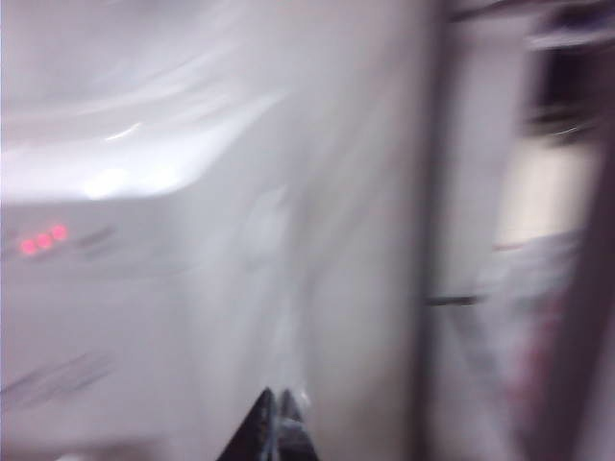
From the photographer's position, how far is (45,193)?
19.6 cm

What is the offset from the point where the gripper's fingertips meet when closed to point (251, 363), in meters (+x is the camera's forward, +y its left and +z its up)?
(0.219, 0.035, -0.059)

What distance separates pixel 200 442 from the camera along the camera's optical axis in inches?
9.84

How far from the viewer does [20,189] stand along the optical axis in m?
0.198

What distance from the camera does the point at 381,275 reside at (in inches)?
20.93

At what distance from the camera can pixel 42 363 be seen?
0.230 meters

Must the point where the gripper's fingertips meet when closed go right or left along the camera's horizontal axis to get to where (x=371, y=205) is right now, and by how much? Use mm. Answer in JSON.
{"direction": "right", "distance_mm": 76}

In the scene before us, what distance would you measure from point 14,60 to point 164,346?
0.590 ft

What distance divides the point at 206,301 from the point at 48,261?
7.5 cm

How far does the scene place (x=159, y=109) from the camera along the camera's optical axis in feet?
0.969

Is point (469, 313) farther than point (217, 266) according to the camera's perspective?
Yes

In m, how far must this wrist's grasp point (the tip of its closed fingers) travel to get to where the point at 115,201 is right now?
0.135

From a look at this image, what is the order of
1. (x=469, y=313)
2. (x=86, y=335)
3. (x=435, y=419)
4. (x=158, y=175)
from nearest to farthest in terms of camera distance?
(x=158, y=175), (x=86, y=335), (x=469, y=313), (x=435, y=419)

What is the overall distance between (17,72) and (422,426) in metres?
0.594

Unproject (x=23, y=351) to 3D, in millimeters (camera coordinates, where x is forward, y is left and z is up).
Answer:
(228, 151, -64)

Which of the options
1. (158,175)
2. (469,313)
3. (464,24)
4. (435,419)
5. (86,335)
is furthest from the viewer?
(435,419)

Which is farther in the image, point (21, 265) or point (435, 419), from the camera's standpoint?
point (435, 419)

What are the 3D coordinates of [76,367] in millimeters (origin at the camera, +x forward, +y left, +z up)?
(230, 124, -72)

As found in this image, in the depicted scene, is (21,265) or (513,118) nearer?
(21,265)

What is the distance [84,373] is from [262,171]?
0.187m

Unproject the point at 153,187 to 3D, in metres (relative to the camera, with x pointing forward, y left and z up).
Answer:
(0.194, 0.071, 0.018)

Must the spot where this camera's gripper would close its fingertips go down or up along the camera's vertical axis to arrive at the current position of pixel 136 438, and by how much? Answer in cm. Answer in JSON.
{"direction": "down", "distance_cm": 8.1}

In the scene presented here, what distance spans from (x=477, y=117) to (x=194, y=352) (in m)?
0.371

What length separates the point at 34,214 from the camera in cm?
19.8

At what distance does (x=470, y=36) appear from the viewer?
425 mm

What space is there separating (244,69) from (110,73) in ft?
0.398

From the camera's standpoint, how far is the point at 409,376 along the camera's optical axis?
588 mm
